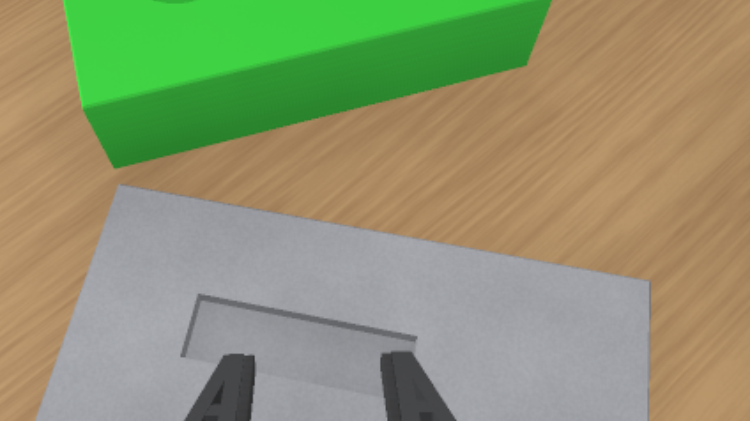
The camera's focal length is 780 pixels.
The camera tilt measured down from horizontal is 66 deg.
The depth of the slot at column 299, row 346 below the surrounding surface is 0.5 cm.
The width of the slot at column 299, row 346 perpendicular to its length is 1.4 cm.
